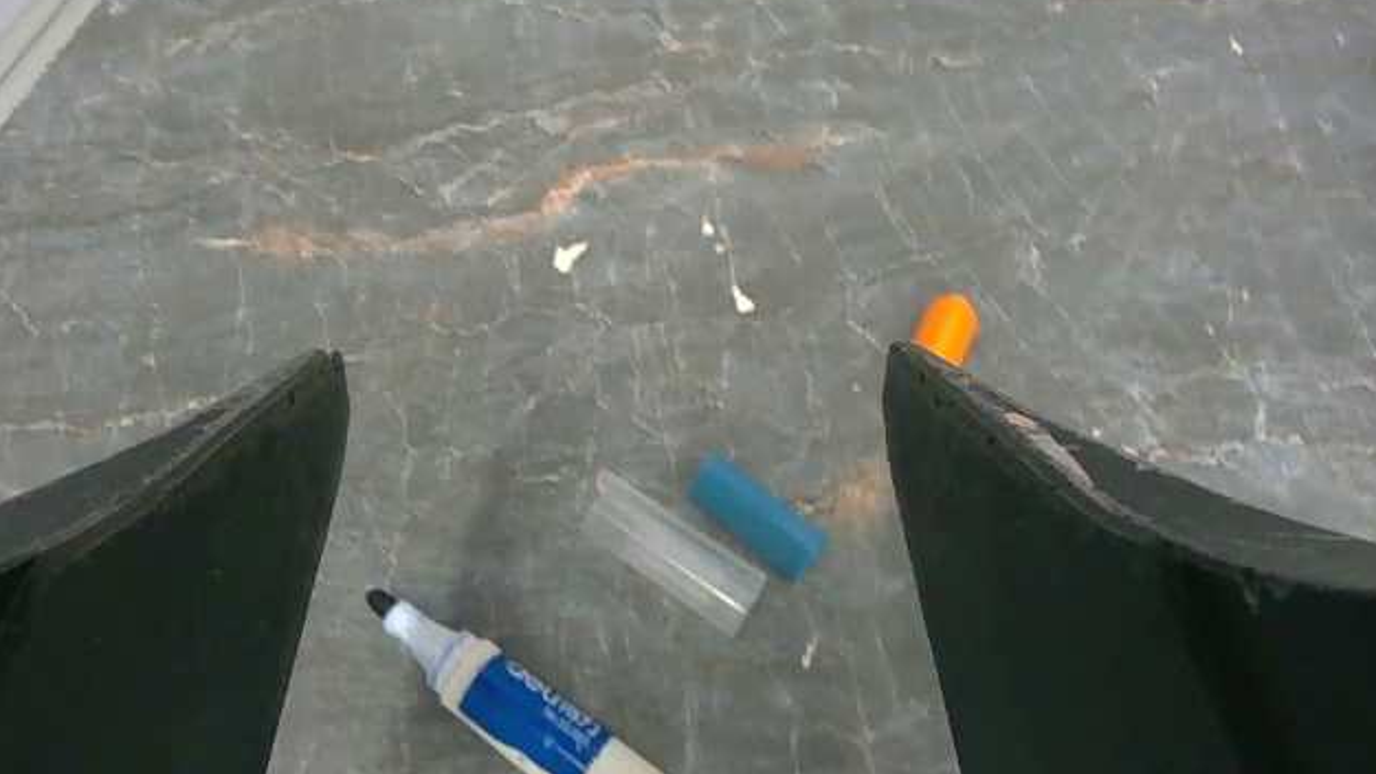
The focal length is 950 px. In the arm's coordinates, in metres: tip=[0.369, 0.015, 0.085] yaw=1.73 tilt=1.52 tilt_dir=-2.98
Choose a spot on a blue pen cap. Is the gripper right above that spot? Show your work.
Blue pen cap: pixel (759, 517)
Going straight down, the gripper lands at: (630, 528)
Offset right in the image ≈ 0.029 m
Offset up in the image ≈ 0.001 m
Image right, in the arm's axes = (cos(yaw), sin(yaw)) = (cos(1.73), sin(1.73)) = (-0.159, 0.987)
Image up, in the arm's axes = (-sin(yaw), cos(yaw)) = (-0.987, -0.159)
Move = offset right × image right + offset up × image up = 0.029 × (-0.159, 0.987) + 0.001 × (-0.987, -0.159) = (-0.006, 0.028) m
Target = tip + move = (0.369, 0.015) + (-0.006, 0.028) = (0.363, 0.043) m
Length of the move = √((-0.006)² + 0.028²) = 0.029 m
Lined up (within 0.02 m)? 0.029 ≥ 0.02, so no
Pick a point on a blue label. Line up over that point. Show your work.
Blue label: pixel (504, 702)
Going straight down, the gripper lands at: (630, 528)
Offset right in the image ≈ -0.023 m
Offset up in the image ≈ -0.036 m
Image right, in the arm's axes = (cos(yaw), sin(yaw)) = (cos(1.73), sin(1.73)) = (-0.159, 0.987)
Image up, in the arm's axes = (-sin(yaw), cos(yaw)) = (-0.987, -0.159)
Move = offset right × image right + offset up × image up = -0.023 × (-0.159, 0.987) + (-0.036) × (-0.987, -0.159) = (0.039, -0.017) m
Target = tip + move = (0.369, 0.015) + (0.039, -0.017) = (0.408, -0.002) m
Length of the move = √(0.039² + (-0.017)²) = 0.043 m
Lined up before the move (within 0.02 m)? 0.043 ≥ 0.02, so no
